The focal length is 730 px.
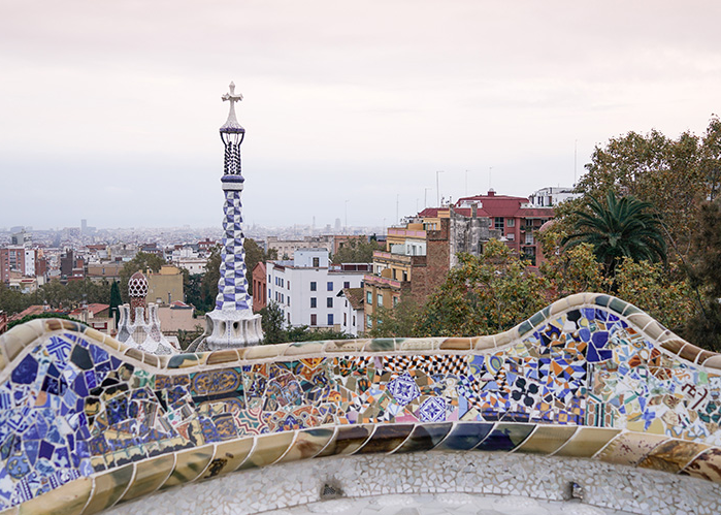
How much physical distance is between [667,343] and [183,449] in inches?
127

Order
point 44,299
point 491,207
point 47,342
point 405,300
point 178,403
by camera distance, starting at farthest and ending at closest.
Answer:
point 44,299, point 491,207, point 405,300, point 178,403, point 47,342

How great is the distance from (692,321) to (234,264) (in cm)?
681

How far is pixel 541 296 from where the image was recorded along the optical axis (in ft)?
35.4

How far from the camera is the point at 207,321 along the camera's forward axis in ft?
39.6

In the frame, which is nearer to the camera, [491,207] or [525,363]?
[525,363]

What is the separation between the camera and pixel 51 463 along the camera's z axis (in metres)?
3.82

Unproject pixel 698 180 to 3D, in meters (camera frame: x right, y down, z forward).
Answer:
(7.98, -1.82, 16.80)

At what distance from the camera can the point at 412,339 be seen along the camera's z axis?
5.34 meters

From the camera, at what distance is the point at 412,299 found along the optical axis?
2826 cm

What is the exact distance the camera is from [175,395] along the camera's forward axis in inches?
181

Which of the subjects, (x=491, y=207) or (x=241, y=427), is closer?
(x=241, y=427)

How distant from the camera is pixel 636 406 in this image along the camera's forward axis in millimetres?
4862

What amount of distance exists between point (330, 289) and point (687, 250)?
32965 millimetres

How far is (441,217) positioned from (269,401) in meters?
30.2

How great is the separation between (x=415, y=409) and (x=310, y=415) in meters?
0.74

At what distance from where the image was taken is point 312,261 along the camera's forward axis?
48.9m

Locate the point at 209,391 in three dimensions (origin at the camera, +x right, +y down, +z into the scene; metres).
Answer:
(-0.97, 0.87, 4.75)

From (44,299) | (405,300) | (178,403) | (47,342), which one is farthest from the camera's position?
(44,299)

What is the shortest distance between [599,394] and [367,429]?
5.34 feet

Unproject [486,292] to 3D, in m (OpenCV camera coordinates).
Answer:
(1.99, 0.55, 11.40)

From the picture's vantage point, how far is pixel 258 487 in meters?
4.63
